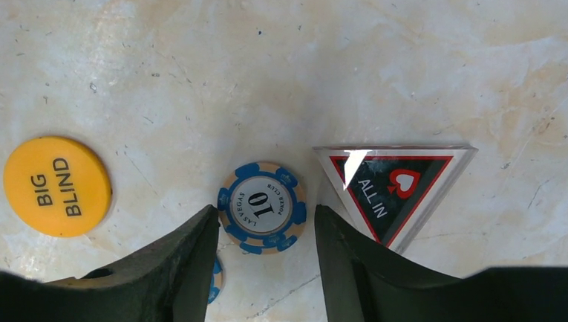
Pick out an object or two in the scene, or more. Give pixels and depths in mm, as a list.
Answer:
- yellow BIG BLIND token [56,185]: 144 mm

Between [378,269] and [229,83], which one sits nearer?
[378,269]

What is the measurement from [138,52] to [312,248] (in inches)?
4.66

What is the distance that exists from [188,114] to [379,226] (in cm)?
10.1

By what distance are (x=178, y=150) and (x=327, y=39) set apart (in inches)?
3.19

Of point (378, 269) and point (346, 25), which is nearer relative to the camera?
point (378, 269)

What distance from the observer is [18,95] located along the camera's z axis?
139mm

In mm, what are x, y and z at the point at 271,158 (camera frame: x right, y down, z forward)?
(-6, -1, 146)

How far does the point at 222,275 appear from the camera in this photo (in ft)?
0.52

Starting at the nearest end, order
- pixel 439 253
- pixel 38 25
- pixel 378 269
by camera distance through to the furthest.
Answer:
pixel 378 269 < pixel 38 25 < pixel 439 253

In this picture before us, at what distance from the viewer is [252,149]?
0.14 m

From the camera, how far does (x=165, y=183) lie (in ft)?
0.49

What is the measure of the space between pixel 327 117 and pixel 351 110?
0.01 metres

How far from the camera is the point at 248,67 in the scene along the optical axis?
0.14m

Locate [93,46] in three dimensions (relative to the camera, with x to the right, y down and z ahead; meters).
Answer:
(-0.081, -0.049, 0.134)

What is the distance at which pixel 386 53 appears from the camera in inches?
5.37

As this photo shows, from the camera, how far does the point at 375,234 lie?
0.498ft

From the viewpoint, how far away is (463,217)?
153 millimetres
